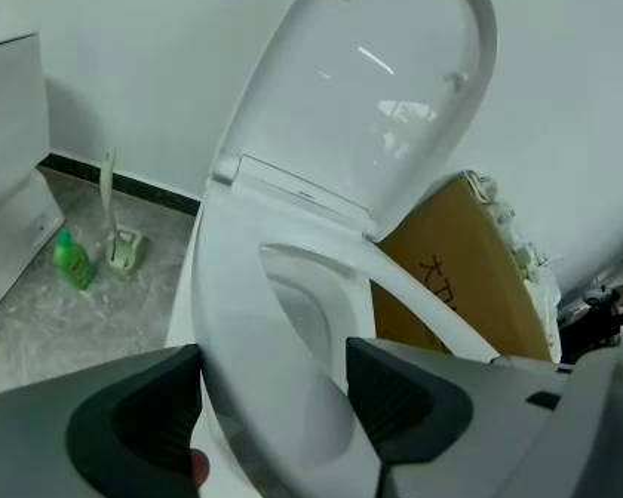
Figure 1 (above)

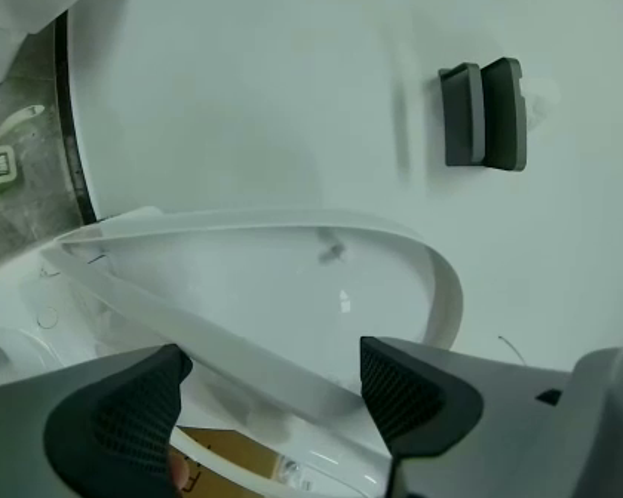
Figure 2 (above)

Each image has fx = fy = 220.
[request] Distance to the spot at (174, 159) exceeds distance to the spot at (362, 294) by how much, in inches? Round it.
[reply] 5 inches
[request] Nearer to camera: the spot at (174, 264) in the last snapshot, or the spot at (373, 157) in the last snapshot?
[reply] The spot at (174, 264) in the last snapshot
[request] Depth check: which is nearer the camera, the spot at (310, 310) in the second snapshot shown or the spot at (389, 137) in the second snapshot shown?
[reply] The spot at (310, 310) in the second snapshot shown
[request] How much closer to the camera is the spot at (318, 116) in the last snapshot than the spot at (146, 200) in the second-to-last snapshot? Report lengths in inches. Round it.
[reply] 14 inches
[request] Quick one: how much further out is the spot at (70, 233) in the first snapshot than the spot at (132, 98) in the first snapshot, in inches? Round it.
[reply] 3 inches
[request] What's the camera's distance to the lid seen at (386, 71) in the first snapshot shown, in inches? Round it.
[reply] 12 inches
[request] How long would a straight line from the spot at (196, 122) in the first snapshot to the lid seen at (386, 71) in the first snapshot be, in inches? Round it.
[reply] 19 inches
